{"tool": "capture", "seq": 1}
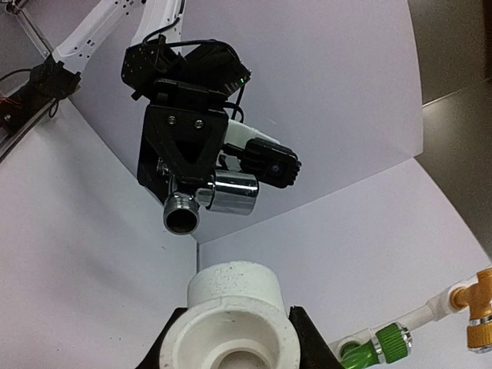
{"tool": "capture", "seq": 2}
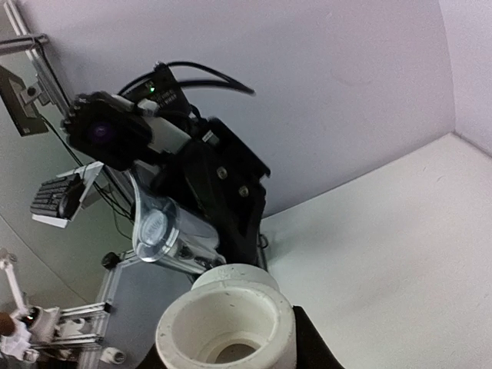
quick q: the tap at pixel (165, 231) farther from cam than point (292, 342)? Yes.
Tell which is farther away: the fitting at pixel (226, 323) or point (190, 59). Point (190, 59).
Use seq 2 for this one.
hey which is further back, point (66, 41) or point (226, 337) Point (66, 41).
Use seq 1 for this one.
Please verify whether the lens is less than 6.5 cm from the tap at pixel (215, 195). No.
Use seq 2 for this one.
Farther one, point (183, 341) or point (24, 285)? Point (24, 285).
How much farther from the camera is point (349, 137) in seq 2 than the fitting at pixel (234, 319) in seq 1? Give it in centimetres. 61.8 cm.
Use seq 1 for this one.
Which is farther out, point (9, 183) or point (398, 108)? Point (398, 108).
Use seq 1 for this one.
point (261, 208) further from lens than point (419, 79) Yes.
